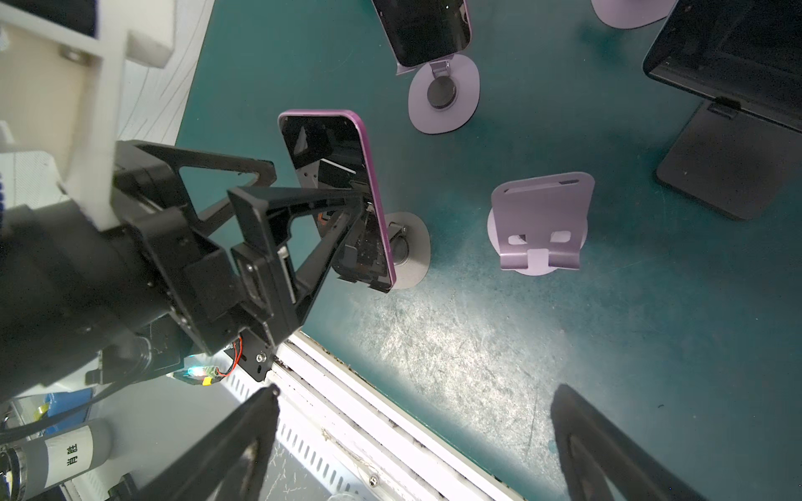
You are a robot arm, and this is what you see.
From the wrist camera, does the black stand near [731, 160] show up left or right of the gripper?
right
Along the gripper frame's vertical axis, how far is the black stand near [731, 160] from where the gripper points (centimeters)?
up 4.3 centimeters
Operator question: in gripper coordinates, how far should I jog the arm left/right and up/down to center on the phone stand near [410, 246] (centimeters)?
left 0.2 centimeters and down 5.9 centimeters
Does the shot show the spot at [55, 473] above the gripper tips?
no
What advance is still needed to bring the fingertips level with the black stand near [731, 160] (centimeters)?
15.0 centimeters
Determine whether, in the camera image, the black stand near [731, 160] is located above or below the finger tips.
above
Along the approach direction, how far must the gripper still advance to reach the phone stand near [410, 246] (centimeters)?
21.9 centimeters
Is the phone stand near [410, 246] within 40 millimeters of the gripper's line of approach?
no
